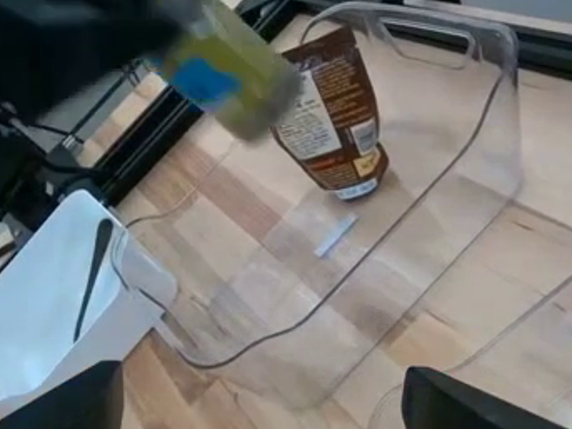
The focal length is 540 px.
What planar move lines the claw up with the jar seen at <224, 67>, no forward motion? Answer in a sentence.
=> The gripper is lined up with the jar seen at <224, 67> once it moves 7 mm to the left and 65 mm up.
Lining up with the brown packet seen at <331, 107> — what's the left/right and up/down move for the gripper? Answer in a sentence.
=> Lining the jaws up with the brown packet seen at <331, 107> requires a translation of 69 mm to the right and 45 mm up.
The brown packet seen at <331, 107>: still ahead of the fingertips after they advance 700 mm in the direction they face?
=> No
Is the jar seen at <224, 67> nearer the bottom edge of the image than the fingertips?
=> No.
